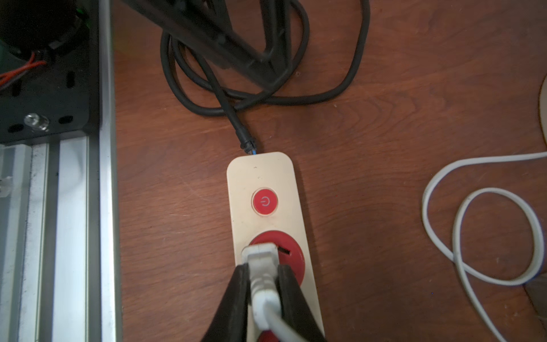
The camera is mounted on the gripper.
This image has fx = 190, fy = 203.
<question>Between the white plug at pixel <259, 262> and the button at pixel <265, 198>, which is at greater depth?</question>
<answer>the button</answer>
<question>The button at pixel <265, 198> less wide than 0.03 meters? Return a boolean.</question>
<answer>true</answer>
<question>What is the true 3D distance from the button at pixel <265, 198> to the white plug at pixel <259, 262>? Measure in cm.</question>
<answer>3.9 centimeters</answer>
